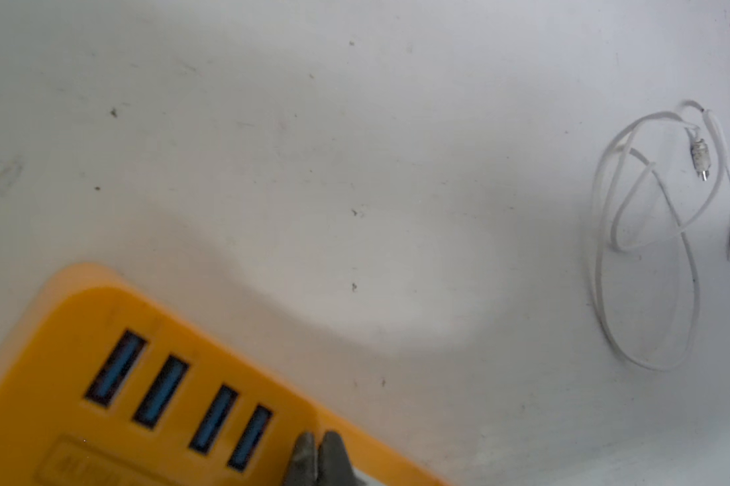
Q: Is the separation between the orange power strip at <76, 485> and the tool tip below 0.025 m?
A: nope
